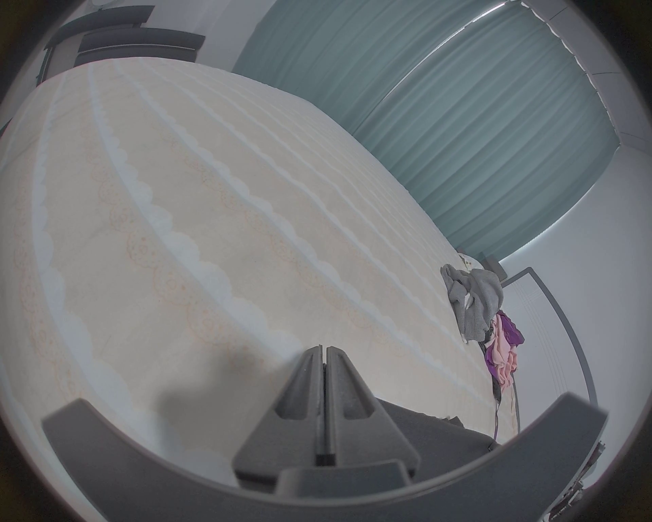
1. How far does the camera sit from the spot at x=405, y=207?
0.578 m
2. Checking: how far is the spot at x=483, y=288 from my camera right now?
0.326 m
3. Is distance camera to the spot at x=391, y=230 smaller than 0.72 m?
Yes
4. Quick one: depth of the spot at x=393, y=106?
0.997 m
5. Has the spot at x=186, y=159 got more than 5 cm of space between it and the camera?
Yes
